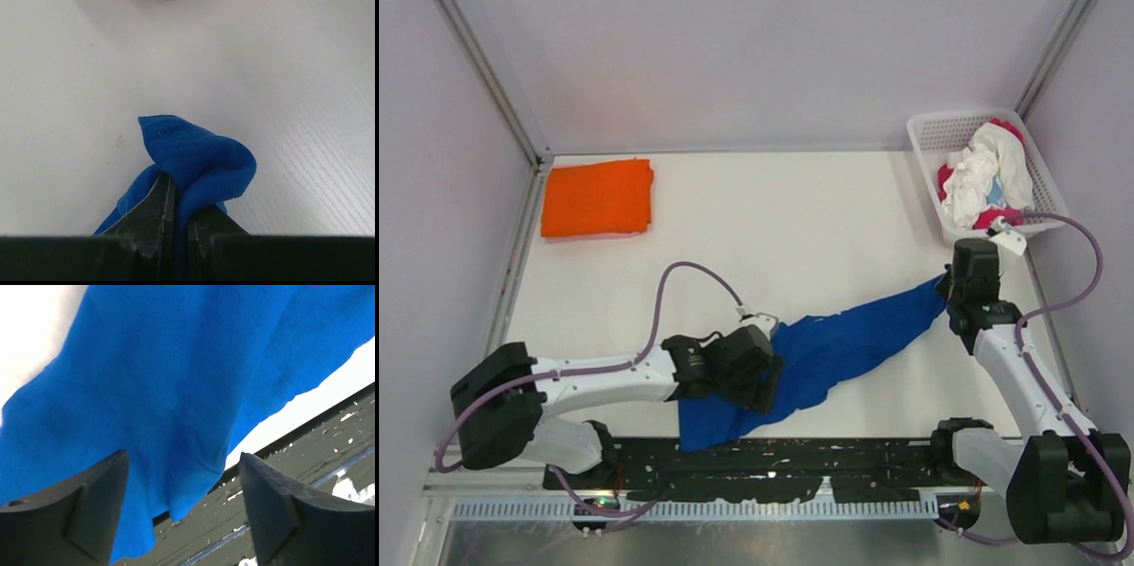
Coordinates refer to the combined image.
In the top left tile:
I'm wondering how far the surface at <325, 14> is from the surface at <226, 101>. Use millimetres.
Roughly 104 millimetres in a straight line.

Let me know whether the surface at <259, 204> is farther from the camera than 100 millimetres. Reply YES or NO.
YES

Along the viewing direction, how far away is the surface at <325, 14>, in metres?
0.260 metres, roughly.

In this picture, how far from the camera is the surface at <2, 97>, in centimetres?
30.7 centimetres from the camera.

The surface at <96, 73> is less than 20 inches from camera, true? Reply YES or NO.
YES

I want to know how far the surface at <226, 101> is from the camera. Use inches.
Somewhere near 10.5 inches.

